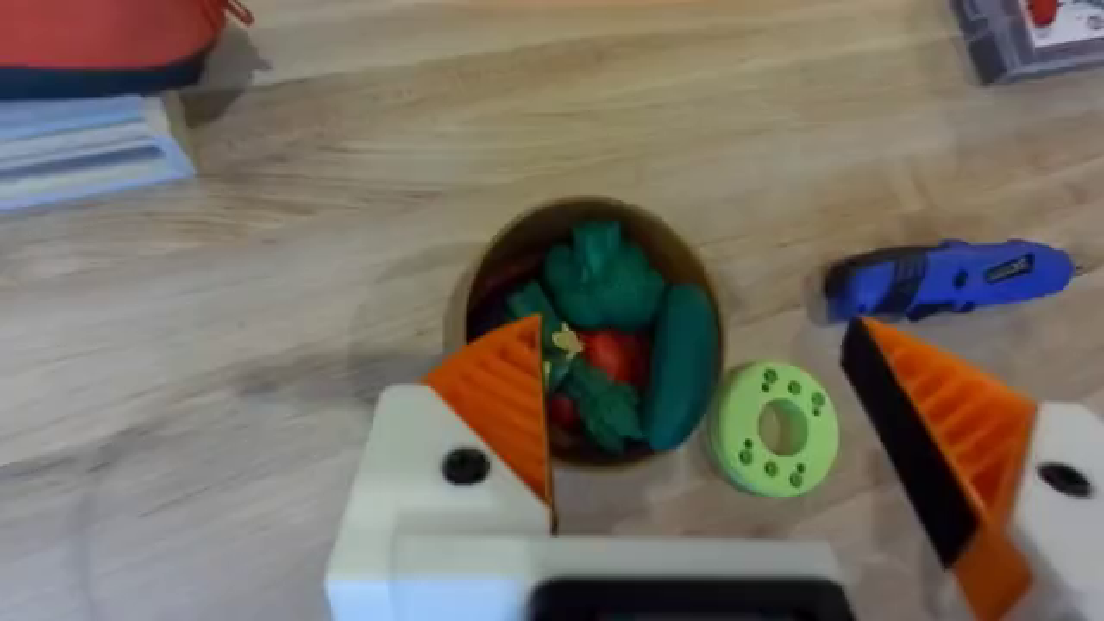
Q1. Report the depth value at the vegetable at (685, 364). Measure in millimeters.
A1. 308

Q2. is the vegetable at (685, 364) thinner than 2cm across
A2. no

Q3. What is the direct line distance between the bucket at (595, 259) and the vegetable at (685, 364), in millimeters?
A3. 69

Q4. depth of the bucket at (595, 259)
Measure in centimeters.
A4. 31.9

